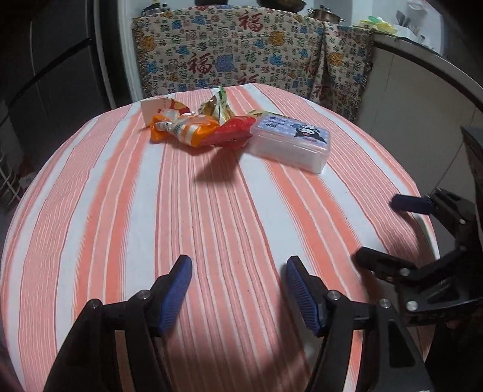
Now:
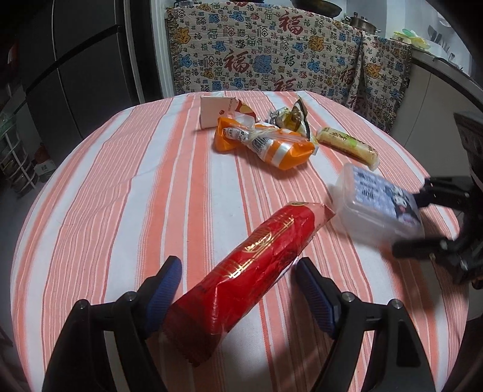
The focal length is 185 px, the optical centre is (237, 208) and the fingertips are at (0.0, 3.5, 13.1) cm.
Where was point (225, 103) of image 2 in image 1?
[160, 102]
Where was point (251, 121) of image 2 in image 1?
[174, 114]
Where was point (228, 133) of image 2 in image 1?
[158, 126]
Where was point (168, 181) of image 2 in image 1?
[113, 168]
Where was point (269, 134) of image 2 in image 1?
[184, 121]
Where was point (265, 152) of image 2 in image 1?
[180, 135]
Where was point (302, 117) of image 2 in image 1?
[218, 103]
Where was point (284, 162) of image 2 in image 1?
[194, 140]
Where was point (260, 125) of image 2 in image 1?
[182, 115]
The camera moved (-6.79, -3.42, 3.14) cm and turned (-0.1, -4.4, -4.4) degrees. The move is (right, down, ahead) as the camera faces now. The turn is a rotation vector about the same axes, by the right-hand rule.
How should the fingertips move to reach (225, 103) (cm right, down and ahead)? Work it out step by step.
Same point in image 1: (160, 102)
Lens distortion: too large to triangulate
Depth ~ 19.2 cm
Right of the camera ~ -1.4 cm
Down from the camera ~ -12.4 cm
From the fingertips = (right, down, depth) - fingertips = (-1.4, -12.4, 19.2) - (0.0, 3.5, 13.1) = (-1.4, -15.9, 6.1) cm
Between the fingers? no
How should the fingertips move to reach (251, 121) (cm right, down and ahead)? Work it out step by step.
Same point in image 1: (174, 114)
Lens distortion: too large to triangulate
Depth ~ 17.5 cm
Right of the camera ~ 1.4 cm
Down from the camera ~ -8.9 cm
From the fingertips = (right, down, depth) - fingertips = (1.4, -8.9, 17.5) - (0.0, 3.5, 13.1) = (1.4, -12.4, 4.4) cm
Between the fingers? no
